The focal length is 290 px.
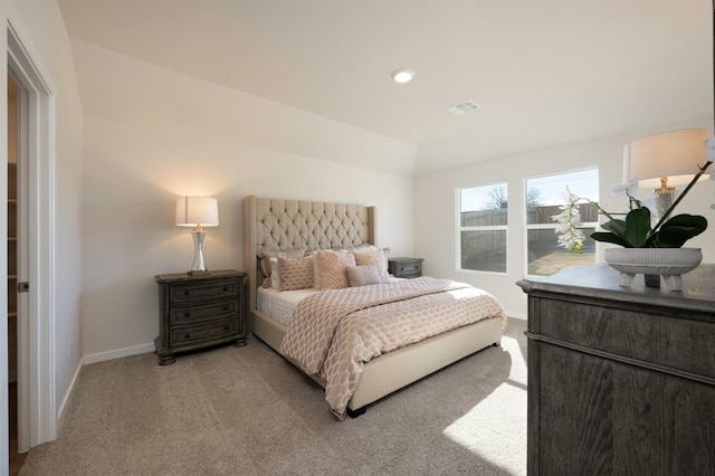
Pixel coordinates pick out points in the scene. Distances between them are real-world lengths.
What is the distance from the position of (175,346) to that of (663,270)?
3.41m

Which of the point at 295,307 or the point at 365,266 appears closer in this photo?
the point at 295,307

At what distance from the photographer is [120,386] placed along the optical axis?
2.37m

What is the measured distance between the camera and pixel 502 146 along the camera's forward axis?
4.16 metres

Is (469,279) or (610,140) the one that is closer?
(610,140)

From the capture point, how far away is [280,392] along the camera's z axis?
2.29 metres

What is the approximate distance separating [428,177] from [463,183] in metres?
0.72

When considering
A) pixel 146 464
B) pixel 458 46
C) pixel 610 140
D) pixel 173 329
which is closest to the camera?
pixel 146 464

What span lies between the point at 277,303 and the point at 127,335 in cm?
155

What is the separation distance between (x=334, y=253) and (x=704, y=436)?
290cm

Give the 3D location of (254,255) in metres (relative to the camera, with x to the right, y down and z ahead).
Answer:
(-1.24, 0.21, 3.52)

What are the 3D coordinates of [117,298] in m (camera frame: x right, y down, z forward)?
(-2.42, 0.61, 2.95)

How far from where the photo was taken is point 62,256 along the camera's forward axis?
204cm

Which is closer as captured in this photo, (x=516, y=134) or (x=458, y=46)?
(x=458, y=46)

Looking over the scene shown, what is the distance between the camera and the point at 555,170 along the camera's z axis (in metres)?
3.86

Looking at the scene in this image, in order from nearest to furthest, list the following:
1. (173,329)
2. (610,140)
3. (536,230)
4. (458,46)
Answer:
(458,46)
(173,329)
(610,140)
(536,230)

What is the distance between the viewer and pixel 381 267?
3682 mm

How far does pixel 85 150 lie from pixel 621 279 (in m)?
4.05

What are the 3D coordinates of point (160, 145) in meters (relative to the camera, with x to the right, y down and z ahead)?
(-2.14, -1.00, 3.17)

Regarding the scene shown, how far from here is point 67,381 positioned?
219 cm

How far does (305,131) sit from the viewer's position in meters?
3.78

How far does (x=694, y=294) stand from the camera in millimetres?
757

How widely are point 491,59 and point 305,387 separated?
312 centimetres
